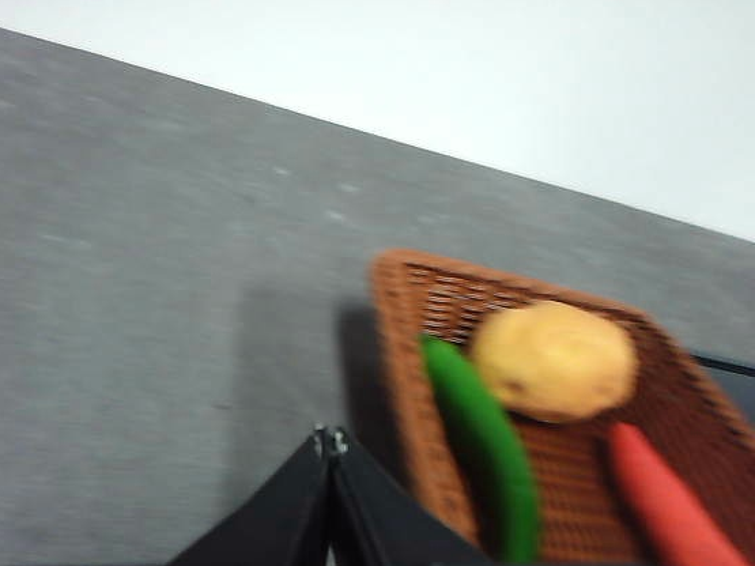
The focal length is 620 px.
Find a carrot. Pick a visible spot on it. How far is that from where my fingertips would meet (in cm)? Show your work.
Where the fingertips would meet: pixel (329, 448), depth ≈ 13.3 cm
Carrot: pixel (680, 519), depth ≈ 28.0 cm
Ahead = object depth − fingertip depth = 28.0 − 13.3 = 14.7 cm
Right of the fingertips ≈ 15.8 cm
Down from the fingertips ≈ 6.2 cm
Total distance = √(ahead² + right² + down²) = √(14.7² + 15.8² + 6.2²) = 22.5 cm
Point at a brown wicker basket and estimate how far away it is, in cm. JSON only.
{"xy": [429, 287], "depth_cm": 37.2}
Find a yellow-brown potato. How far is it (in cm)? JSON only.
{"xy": [554, 361], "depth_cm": 31.8}
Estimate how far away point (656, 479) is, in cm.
30.0
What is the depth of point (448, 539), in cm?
8.5
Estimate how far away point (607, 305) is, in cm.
39.4
